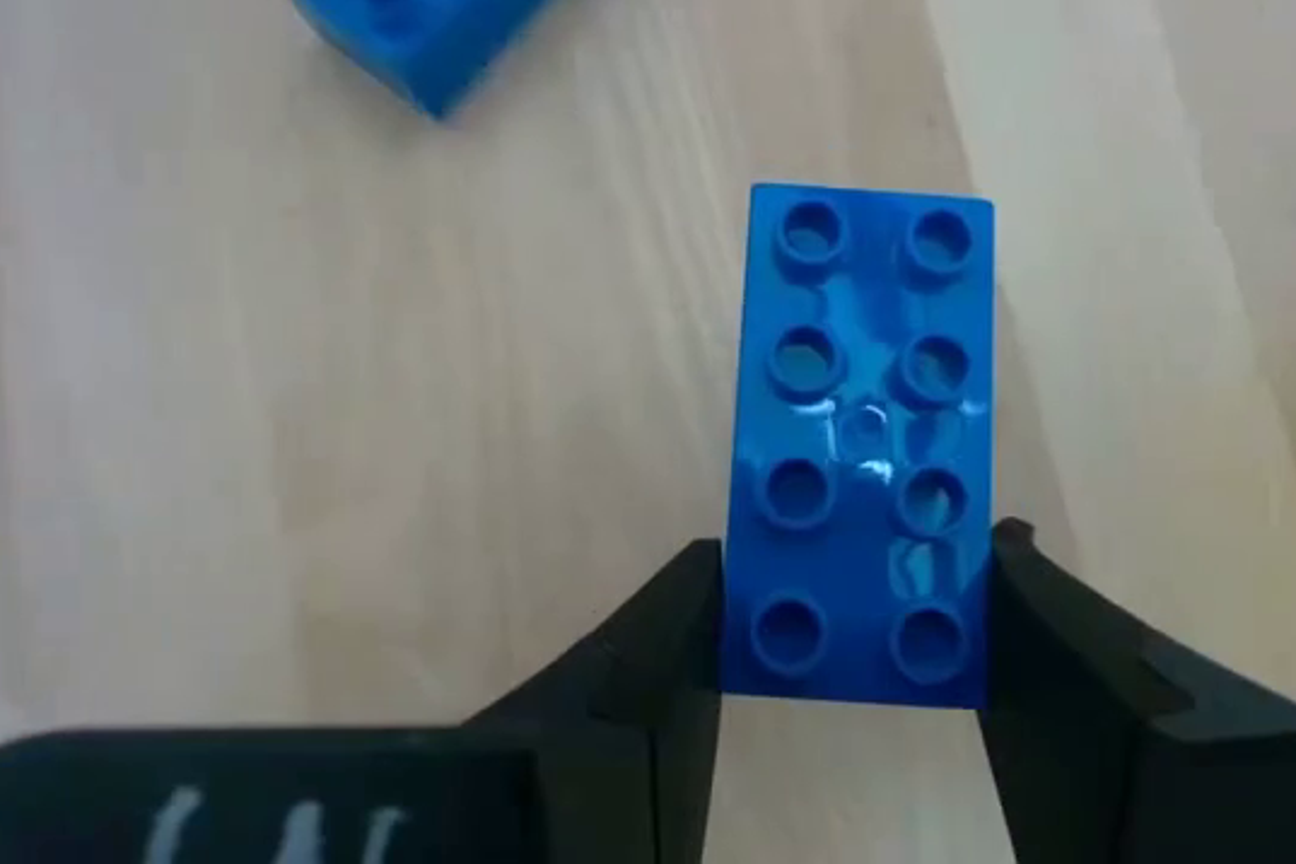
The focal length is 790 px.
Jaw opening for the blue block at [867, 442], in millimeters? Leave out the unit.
31
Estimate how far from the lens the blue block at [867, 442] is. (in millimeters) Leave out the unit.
92
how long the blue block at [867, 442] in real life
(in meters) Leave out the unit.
0.061
